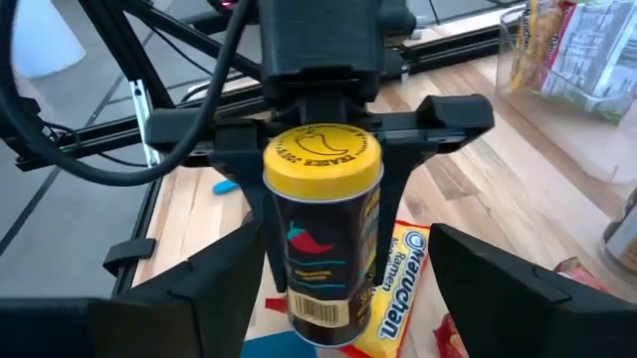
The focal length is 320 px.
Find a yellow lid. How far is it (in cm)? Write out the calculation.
Position in the image: (321, 157)
Edges: (265, 165), (380, 158)
Apparent size = √((380 − 265)² + (165 − 158)²) = 115 px
Real size ≈ 4.4 cm
Distance from the camera = focal length × real size / apparent size = 320 × 4.4 / 115 = 12.2 cm
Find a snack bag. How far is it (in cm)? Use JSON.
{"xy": [379, 343], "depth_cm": 24.0}
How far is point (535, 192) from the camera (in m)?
0.348
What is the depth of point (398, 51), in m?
0.584
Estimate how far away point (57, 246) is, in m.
1.629
